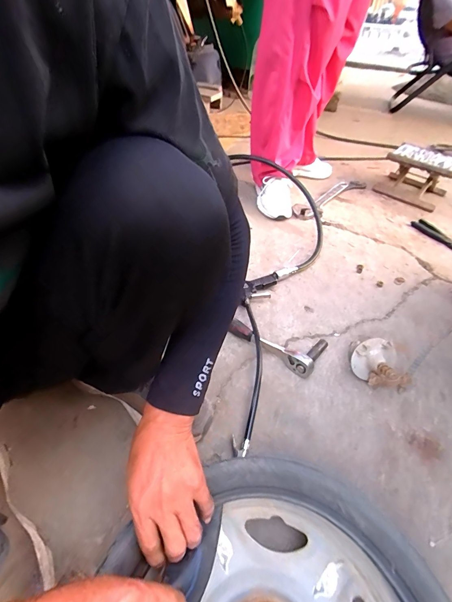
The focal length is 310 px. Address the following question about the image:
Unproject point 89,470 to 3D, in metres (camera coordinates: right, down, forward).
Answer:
(-0.205, 0.254, 0.471)

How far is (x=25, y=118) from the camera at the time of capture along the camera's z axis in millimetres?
164

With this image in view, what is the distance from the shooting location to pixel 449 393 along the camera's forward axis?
605 mm

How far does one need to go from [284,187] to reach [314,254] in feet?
0.908

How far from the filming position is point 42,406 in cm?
55.3

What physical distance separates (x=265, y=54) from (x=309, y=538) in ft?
3.285

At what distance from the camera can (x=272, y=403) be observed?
0.566m

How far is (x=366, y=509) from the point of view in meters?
0.365

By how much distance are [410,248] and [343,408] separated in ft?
2.162

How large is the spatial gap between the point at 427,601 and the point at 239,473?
21.7cm

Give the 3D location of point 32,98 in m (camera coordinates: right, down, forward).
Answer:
(-0.098, -0.103, 0.160)

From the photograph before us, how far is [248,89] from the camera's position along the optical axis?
1.851m

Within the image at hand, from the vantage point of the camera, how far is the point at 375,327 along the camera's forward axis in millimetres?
723

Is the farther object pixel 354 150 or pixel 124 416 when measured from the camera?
pixel 354 150

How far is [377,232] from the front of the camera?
39.94 inches

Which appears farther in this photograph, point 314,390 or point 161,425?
point 314,390

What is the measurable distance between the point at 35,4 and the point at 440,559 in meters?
0.667

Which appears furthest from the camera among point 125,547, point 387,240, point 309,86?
point 387,240

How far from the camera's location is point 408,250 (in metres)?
0.970

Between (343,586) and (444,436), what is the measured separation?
1.037ft

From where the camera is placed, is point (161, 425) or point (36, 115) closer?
point (36, 115)

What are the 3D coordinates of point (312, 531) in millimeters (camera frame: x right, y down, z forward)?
(109, 290, 396)

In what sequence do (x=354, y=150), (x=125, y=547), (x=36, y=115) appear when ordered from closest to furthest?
(x=36, y=115) < (x=125, y=547) < (x=354, y=150)
